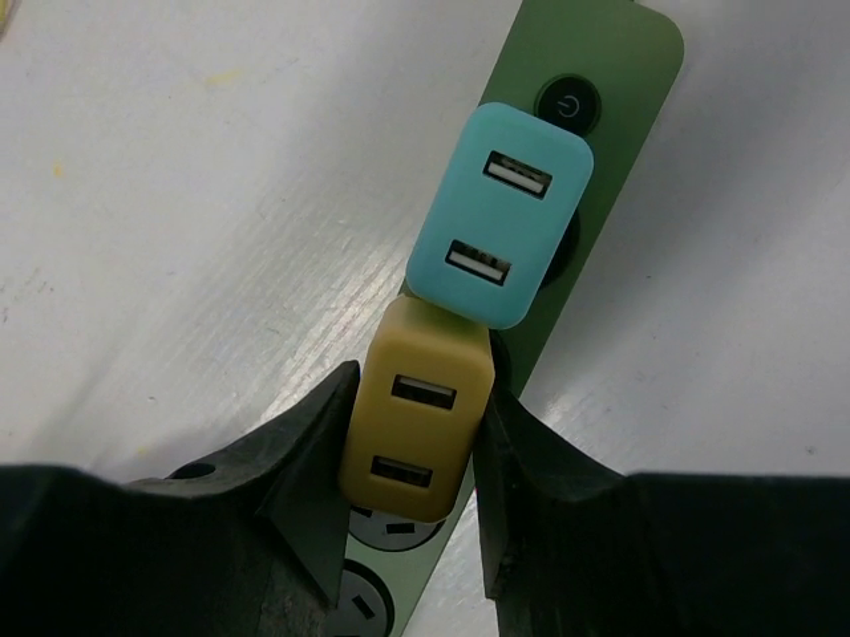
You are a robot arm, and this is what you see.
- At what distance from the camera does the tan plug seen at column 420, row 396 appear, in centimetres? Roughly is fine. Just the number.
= 11
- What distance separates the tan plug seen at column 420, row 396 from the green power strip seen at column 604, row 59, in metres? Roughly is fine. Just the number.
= 0.09
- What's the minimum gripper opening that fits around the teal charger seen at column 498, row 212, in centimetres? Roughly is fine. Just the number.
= 2
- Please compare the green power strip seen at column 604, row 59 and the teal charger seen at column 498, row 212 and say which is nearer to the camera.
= teal charger
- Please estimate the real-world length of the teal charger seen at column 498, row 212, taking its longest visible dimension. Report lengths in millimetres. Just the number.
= 37
